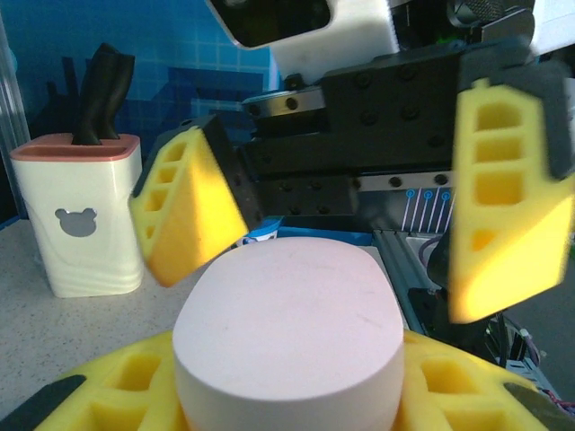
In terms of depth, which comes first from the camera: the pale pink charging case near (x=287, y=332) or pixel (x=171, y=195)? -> pale pink charging case near (x=287, y=332)
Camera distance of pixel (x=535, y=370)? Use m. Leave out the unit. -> 0.418
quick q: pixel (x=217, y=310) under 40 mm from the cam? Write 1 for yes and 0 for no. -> 0
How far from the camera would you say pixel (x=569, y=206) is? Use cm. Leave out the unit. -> 7.6
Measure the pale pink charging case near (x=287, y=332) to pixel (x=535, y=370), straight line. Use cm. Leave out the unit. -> 50.1
